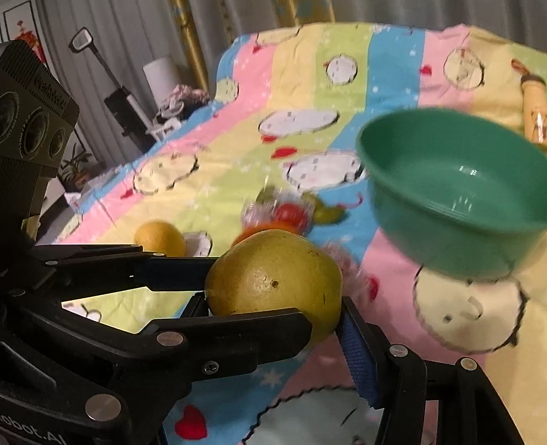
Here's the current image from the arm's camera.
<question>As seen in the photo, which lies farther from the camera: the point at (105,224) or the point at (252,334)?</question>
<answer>The point at (105,224)</answer>
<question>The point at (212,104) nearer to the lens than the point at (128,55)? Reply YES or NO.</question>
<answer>YES</answer>
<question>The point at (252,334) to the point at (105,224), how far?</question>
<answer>403 millimeters</answer>
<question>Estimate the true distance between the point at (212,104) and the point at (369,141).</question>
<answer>570 millimeters</answer>
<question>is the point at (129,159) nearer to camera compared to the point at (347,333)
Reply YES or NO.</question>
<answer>NO</answer>
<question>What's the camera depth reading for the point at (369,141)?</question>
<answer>227 millimeters</answer>
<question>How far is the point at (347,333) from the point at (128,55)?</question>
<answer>1778 millimeters</answer>
